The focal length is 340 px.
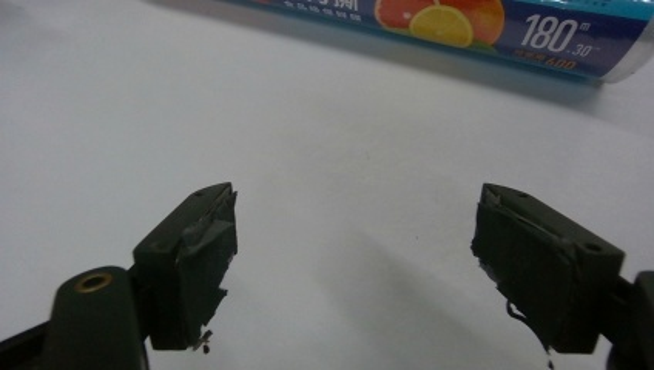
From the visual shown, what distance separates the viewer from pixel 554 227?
71mm

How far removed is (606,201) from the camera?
0.483 feet

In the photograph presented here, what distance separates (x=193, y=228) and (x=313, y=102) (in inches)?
5.03

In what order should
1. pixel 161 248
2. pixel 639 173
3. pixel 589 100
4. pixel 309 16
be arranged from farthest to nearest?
1. pixel 309 16
2. pixel 589 100
3. pixel 639 173
4. pixel 161 248

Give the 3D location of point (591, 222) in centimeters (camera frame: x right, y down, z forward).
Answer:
(11.4, 1.6, 14.3)

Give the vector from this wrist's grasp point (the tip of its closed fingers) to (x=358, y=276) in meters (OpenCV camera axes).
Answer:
(0.004, 0.031, 0.025)

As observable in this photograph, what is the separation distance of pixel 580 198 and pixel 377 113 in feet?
0.334

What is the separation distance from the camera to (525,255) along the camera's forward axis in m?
0.076

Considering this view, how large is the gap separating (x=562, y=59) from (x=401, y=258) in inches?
4.85

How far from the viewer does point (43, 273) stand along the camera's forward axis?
14.4cm

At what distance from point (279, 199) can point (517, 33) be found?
0.136m

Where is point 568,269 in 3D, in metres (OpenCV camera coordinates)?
(0.047, 0.016, 0.064)

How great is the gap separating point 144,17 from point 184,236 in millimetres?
231

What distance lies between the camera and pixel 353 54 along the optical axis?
0.663 ft

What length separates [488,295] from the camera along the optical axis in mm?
131

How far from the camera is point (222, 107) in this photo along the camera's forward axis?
18.7cm

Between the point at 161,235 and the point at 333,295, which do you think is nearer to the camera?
the point at 161,235

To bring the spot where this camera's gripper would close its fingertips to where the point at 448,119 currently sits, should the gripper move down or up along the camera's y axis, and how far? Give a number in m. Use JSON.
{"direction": "up", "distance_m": 0.040}

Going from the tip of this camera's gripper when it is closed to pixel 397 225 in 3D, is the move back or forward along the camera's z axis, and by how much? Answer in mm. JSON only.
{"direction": "forward", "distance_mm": 35}

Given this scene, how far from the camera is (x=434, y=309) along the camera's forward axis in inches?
5.09

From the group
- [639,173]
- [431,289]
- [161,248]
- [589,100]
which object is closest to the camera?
[161,248]

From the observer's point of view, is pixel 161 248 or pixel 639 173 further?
pixel 639 173

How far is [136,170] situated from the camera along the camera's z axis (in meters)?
0.169

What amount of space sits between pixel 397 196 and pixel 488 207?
66 mm

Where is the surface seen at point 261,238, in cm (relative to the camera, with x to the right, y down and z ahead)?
(-2.9, 2.4, 14.8)

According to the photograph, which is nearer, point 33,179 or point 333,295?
point 333,295

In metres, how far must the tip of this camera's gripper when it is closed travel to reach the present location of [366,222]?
0.039
